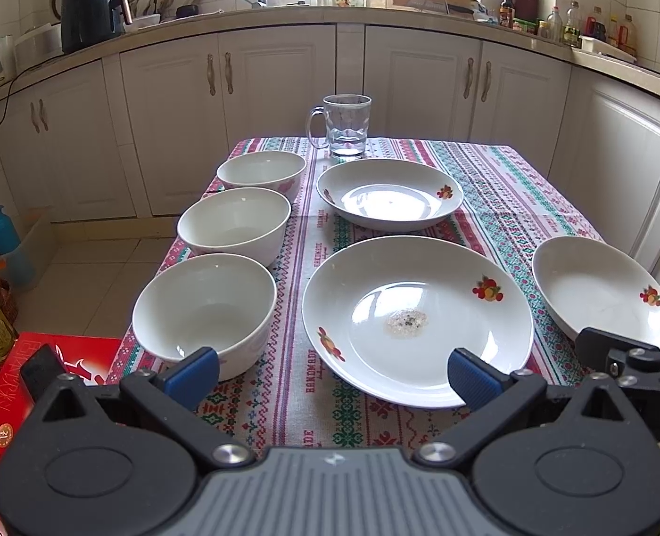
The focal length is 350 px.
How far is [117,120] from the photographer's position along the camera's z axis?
104.6cm

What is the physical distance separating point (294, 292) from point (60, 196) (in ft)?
5.010

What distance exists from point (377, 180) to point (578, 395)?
0.442 m

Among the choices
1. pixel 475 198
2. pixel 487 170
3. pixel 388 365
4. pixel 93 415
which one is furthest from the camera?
pixel 487 170

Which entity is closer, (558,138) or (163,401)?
(163,401)

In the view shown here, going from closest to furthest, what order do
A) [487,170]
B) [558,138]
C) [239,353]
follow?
[239,353], [487,170], [558,138]

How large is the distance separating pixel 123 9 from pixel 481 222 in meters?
1.366

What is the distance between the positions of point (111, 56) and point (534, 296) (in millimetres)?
1363

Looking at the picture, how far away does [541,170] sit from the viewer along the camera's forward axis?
3.802 ft

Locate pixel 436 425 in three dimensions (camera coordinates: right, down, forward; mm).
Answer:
(72, 107, 213)

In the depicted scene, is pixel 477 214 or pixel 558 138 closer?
pixel 477 214

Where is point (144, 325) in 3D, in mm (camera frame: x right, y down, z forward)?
(-136, 42, 230)

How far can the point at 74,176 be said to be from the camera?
3.830 feet

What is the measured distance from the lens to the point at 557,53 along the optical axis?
833 millimetres

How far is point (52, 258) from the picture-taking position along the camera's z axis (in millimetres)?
1273

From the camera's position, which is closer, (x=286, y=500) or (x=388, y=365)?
(x=286, y=500)

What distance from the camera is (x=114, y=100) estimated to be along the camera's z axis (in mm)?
993

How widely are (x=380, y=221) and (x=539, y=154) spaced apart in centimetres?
113.3

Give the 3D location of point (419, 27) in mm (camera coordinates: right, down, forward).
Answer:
(266, -722, 846)

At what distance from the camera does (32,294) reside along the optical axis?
1082 mm

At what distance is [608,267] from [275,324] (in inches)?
14.53

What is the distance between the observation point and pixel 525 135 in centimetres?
107.8

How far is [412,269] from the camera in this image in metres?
0.322
